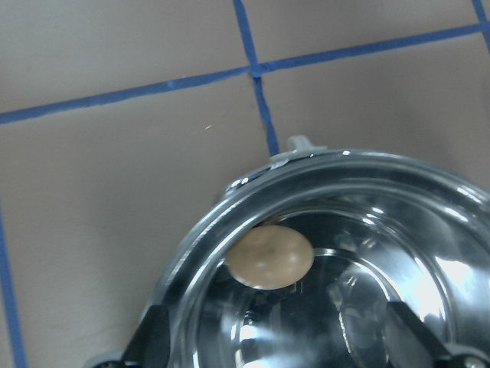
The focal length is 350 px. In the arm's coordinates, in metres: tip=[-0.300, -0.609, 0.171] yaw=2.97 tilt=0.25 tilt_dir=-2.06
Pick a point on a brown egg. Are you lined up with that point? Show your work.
Brown egg: pixel (272, 256)
Where the gripper would land: (254, 282)
Error right in the image ≈ 0.014 m
Error up in the image ≈ 0.019 m
Image right, in the arm's axes = (cos(yaw), sin(yaw)) = (cos(2.97), sin(2.97)) = (-0.985, 0.171)
Image up, in the arm's axes = (-sin(yaw), cos(yaw)) = (-0.171, -0.985)
Move = error right * image right + error up * image up = 0.014 * (-0.985, 0.171) + 0.019 * (-0.171, -0.985) = (-0.017, -0.016) m
Target = tip + move = (-0.300, -0.609) + (-0.017, -0.016) = (-0.317, -0.625) m
Distance to move = sqrt((-0.017)^2 + (-0.016)^2) = 0.023 m
Lined up (within 0.02 m)? 0.023 >= 0.02, so no
